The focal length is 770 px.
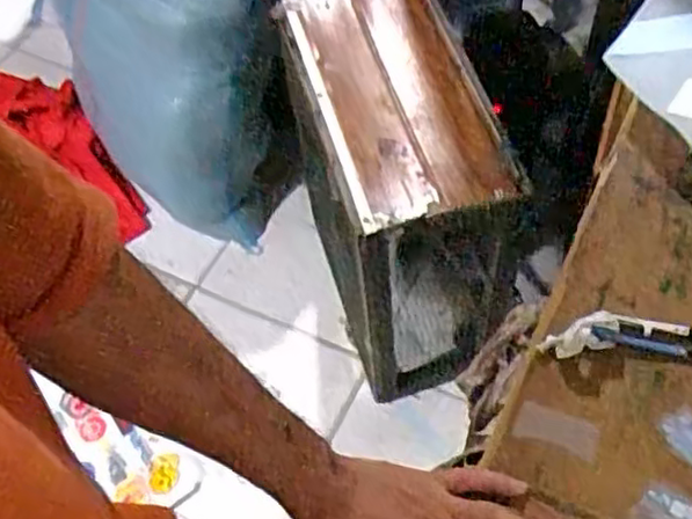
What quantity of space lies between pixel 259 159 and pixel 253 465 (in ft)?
3.72

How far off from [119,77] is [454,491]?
1219 millimetres

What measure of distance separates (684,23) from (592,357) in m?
0.36

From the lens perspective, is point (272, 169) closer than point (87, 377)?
No

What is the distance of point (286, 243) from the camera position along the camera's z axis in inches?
64.00

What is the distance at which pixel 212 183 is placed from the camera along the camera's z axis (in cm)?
160.1

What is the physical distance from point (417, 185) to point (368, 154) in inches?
3.97

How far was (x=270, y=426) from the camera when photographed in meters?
0.51

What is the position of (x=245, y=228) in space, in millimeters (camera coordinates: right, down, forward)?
(-210, -64, 1648)

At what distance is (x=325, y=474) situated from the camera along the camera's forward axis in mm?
518

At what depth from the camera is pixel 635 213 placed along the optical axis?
701mm

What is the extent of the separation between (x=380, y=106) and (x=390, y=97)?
0.84 inches

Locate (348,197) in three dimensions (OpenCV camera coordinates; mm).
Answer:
(4, -80, 1003)

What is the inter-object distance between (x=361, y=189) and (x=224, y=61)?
1.814 ft

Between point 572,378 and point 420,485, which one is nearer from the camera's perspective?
point 420,485

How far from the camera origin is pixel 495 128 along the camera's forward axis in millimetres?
1093

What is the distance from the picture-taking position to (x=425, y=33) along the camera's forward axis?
1.19 m

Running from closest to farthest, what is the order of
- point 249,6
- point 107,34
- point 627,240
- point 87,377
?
point 87,377 < point 627,240 < point 249,6 < point 107,34

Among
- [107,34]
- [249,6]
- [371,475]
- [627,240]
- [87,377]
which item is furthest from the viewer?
[107,34]

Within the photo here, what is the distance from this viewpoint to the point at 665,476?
0.57m

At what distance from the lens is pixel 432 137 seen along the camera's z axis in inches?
41.98

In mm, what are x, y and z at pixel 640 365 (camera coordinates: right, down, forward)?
(242, 87, 617)

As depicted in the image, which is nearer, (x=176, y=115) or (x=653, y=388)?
(x=653, y=388)
